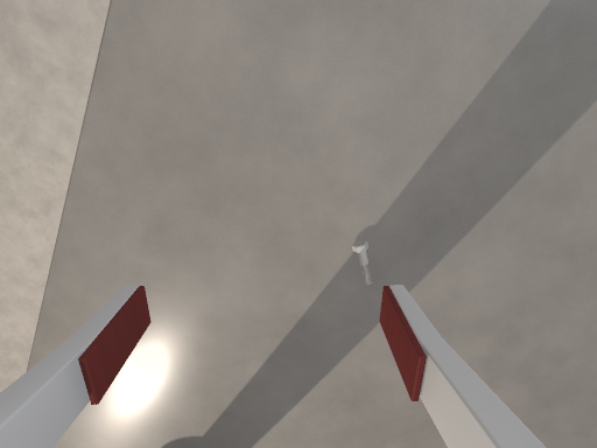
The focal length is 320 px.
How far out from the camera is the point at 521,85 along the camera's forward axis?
186mm

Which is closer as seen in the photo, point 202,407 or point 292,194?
point 292,194

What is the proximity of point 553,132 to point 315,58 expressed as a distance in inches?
5.93

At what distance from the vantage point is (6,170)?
0.988 meters

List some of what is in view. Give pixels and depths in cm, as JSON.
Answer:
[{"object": "bolt", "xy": [363, 259], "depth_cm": 21.9}]

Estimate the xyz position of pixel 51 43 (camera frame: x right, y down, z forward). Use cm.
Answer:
(-66.0, -48.2, 86.1)

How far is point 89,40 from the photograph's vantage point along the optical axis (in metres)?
0.858

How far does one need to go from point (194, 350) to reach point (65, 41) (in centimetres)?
99.9

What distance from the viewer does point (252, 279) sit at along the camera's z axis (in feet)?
0.765

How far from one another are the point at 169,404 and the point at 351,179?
0.247 meters

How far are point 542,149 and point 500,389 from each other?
201mm

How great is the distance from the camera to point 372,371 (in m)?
0.265

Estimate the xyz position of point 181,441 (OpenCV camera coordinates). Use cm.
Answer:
(-10.8, 20.0, 29.7)

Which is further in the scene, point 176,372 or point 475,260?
point 176,372

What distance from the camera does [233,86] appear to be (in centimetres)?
18.6

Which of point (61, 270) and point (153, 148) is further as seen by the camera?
point (61, 270)

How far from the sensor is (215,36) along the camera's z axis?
177 mm

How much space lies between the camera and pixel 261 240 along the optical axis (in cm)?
22.2
